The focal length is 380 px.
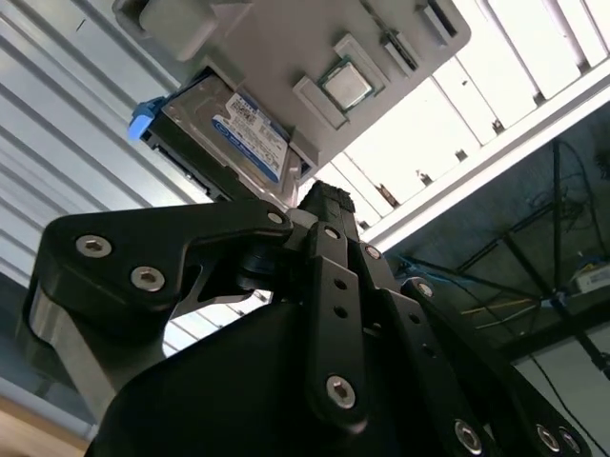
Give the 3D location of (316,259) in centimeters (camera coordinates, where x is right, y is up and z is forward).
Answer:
(0.4, -0.9, 10.3)

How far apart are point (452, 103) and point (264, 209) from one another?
29.0 centimetres

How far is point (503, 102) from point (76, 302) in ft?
1.222

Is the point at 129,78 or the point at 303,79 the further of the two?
the point at 129,78

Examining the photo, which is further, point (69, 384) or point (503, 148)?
point (503, 148)

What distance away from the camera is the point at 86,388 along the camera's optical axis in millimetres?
71

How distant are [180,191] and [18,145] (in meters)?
0.166

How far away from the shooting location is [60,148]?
1.237 ft

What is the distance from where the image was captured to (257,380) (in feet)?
0.228

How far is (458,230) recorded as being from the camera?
4.478ft

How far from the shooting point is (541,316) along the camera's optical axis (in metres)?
1.554

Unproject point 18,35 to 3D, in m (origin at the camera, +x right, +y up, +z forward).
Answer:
(-0.248, 0.166, 0.326)

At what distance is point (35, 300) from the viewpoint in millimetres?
78

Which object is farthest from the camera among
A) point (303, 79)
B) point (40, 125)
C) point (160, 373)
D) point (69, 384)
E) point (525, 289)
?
point (525, 289)

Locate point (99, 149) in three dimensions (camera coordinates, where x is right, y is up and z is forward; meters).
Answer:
(-0.205, 0.077, 0.376)

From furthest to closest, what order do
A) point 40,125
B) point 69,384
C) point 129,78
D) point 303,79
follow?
point 40,125 > point 129,78 > point 303,79 > point 69,384

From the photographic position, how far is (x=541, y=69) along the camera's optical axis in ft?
1.062

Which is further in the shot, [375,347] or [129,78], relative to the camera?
[129,78]

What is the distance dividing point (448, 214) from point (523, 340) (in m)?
0.748

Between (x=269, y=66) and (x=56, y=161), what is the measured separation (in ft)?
0.800

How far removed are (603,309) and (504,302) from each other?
0.382 meters

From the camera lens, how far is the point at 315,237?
118mm

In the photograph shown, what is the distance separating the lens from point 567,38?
0.311 metres
